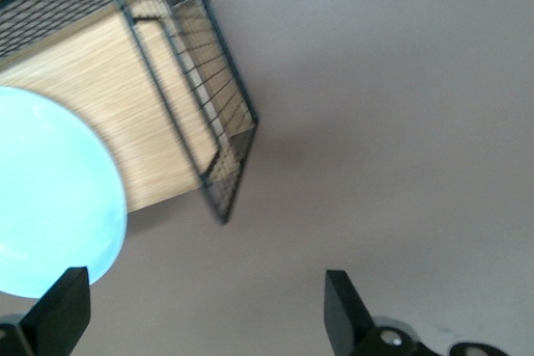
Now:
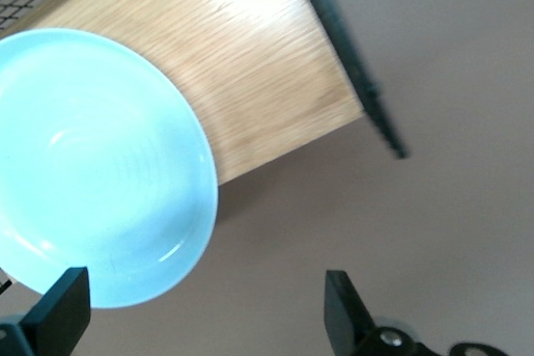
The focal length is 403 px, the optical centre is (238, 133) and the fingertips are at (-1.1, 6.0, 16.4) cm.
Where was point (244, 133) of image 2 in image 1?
[151, 175]
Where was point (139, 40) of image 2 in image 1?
[75, 99]
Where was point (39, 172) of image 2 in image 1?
out of view
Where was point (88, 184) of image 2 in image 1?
[28, 201]
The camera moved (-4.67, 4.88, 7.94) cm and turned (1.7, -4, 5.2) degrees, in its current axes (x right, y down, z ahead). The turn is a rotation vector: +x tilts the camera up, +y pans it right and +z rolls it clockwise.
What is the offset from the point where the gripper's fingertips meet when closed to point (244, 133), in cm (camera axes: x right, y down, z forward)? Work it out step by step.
In image 1: (151, 175)
Lens distortion: small
Without the rotation = (151, 175) rotated by (-1.7, 4, -5.2) degrees = (184, 193)
Disparity in x = 184 - 244 = -60 px
Pixels from centre = 184 - 238 = -54 px
Depth = (focal length * move right - pixels from centre * move ahead) / disparity = (403 * (-4.67) - (-54) * 7.94) / (-60) = (-1882.01 - (-428.76)) / (-60) = -1453.25 / (-60) = 24.2 cm
Right of the camera = (x - centre x) * depth / focal length = (244 - 238) * 24.2 / 403 = 0.4 cm
Down from the camera = (y - centre y) * depth / focal length = (133 - 133) * 24.2 / 403 = 0.0 cm
Offset = (right, down, depth) - fingertips = (0.4, 0.0, 24.2) - (-1.1, 6.0, 16.4) = (1.5, -6.0, 7.8) cm
Between the fingers? no
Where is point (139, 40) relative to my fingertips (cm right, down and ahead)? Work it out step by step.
In image 1: (75, 99)
Lens distortion: small
Without the rotation = (75, 99) rotated by (-1.7, 4, -5.2) degrees = (105, 125)
Disparity in y = 125 - 40 = 85 px
Pixels from centre = 125 - 133 = -8 px
Depth = (focal length * move down - pixels from centre * move ahead) / disparity = (403 * 4.88 - (-8) * 7.94) / 85 = (1966.64 - (-63.52)) / 85 = 2030.16 / 85 = 23.9 cm
Right of the camera = (x - centre x) * depth / focal length = (139 - 238) * 23.9 / 403 = -5.9 cm
Down from the camera = (y - centre y) * depth / focal length = (40 - 133) * 23.9 / 403 = -5.5 cm
Offset = (right, down, depth) - fingertips = (-5.9, -5.5, 23.9) - (-1.1, 6.0, 16.4) = (-4.8, -11.5, 7.5) cm
Between the fingers? no
